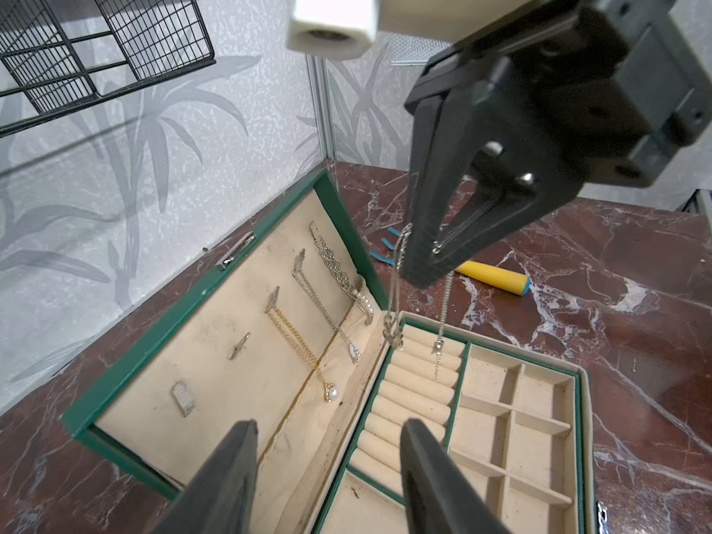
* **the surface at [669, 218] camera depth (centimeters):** 50.9
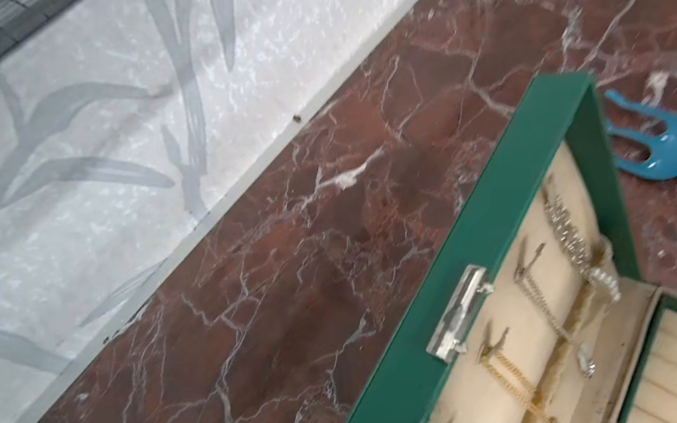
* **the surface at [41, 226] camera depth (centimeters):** 41.3
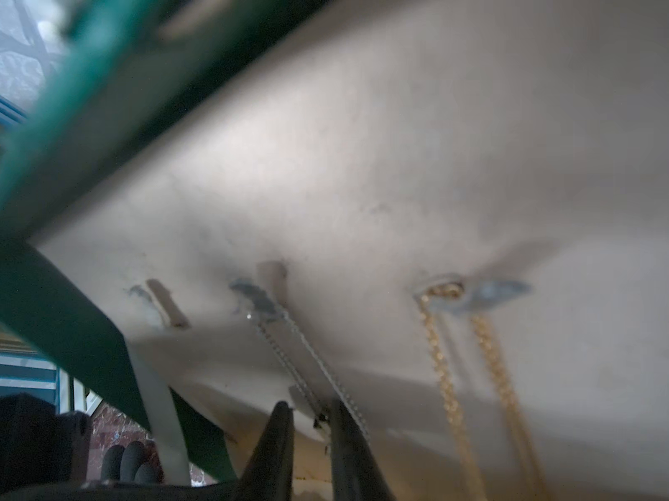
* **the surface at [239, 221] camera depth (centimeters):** 6.1
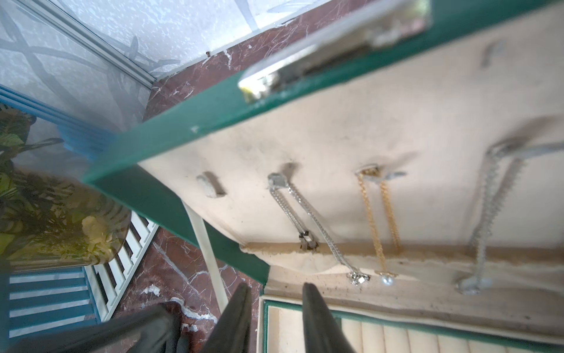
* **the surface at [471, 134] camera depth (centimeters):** 6.3
